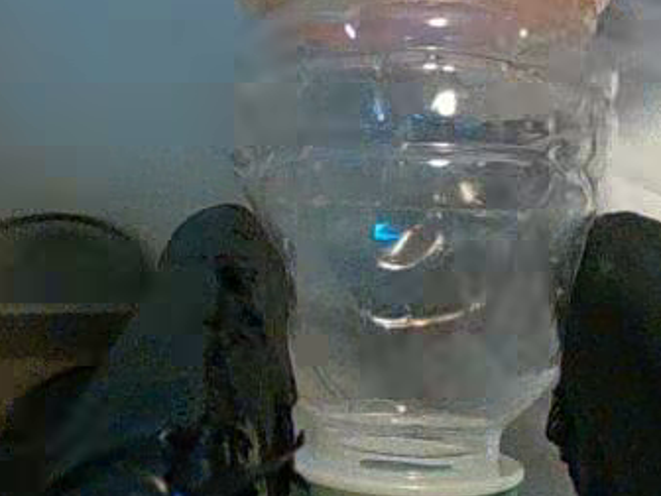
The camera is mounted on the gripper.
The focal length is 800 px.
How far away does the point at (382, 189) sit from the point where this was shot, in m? Around 0.091 m.
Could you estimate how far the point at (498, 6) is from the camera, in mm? Around 89 mm.
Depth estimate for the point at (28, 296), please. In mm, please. Around 913 mm.
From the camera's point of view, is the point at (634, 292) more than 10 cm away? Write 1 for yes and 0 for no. 0
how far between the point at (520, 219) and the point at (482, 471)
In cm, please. Around 2.8 cm.
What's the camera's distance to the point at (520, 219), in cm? Around 9.2 cm.
